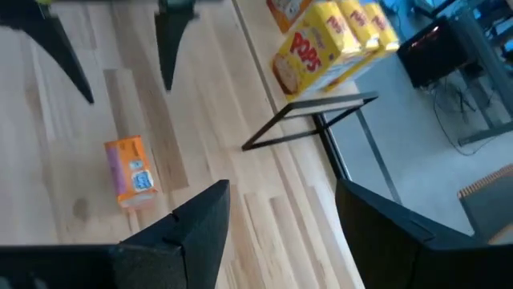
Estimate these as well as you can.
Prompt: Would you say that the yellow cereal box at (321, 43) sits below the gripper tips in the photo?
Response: No

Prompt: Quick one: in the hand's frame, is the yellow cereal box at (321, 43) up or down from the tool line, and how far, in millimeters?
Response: 60 mm up

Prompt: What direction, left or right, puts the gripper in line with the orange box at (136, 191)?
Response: Left

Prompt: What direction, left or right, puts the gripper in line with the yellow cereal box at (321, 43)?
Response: Right

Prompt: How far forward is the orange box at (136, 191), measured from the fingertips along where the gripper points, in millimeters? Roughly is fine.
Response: 154 mm

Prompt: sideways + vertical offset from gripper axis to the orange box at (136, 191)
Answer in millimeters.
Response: 149 mm left, 93 mm down

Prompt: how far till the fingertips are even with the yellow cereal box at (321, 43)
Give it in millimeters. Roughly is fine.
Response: 245 mm

